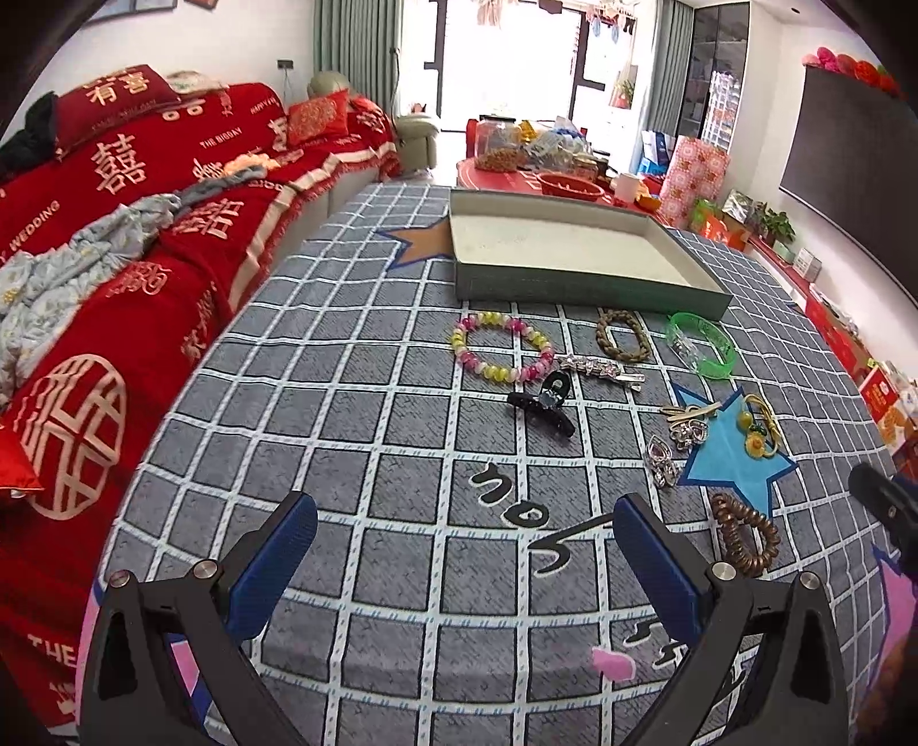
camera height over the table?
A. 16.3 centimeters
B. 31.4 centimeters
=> A
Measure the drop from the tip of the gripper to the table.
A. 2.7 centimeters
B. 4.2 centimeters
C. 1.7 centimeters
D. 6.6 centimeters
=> B
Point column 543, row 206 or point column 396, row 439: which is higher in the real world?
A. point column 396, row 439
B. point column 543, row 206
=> B
